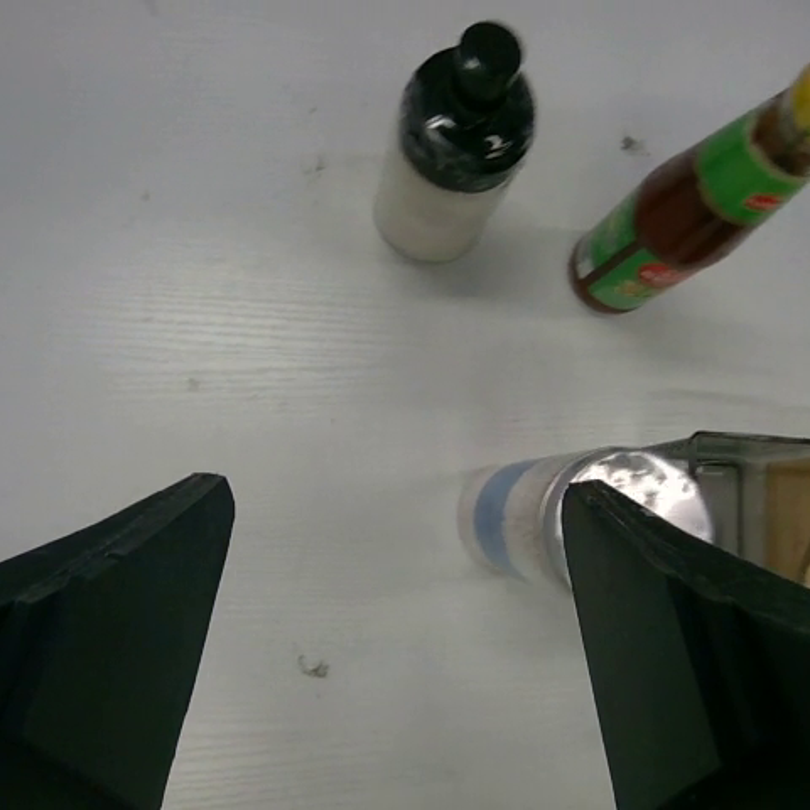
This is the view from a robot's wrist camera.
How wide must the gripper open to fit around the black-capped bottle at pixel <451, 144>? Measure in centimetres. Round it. 6 cm
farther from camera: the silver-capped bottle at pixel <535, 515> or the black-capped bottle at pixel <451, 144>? the black-capped bottle
